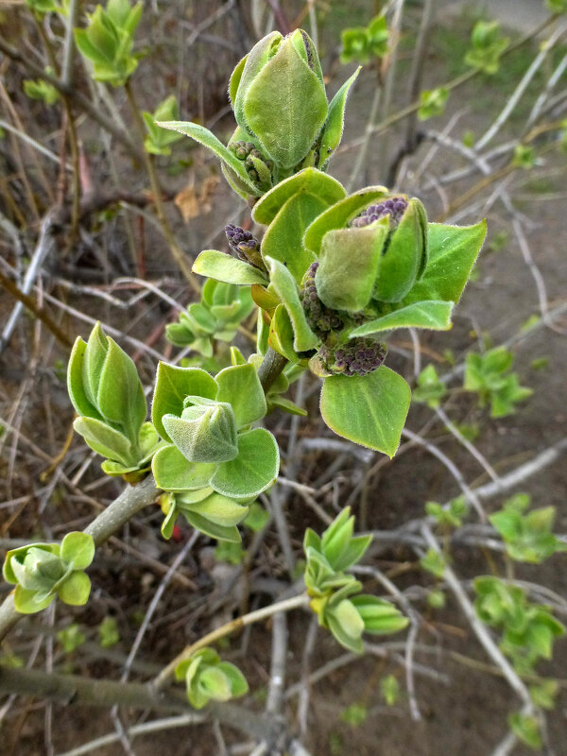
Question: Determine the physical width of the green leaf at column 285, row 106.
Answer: 1.6 cm

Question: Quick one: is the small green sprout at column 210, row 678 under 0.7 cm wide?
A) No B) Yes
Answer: A

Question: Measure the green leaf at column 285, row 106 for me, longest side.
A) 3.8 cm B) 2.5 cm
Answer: B

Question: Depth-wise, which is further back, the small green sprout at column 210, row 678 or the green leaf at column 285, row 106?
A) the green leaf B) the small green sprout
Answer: B

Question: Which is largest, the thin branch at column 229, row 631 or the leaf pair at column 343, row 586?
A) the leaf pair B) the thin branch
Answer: B

